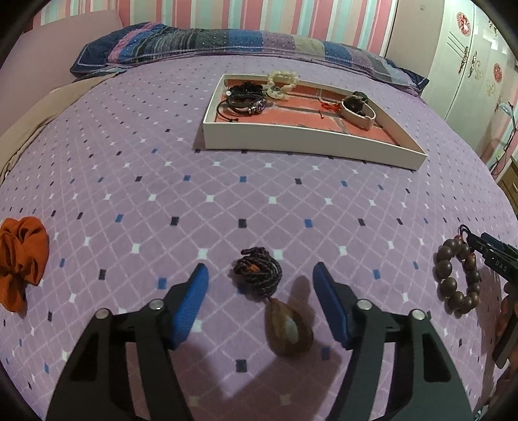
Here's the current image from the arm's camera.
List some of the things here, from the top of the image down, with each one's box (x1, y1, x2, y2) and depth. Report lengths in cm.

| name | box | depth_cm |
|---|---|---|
| white shallow box | [203, 74, 427, 170] | 20.4 |
| black cord bracelet | [217, 90, 266, 122] | 28.2 |
| red string bracelet | [319, 98, 340, 119] | 34.0 |
| brown pendant necklace | [234, 247, 314, 357] | 9.9 |

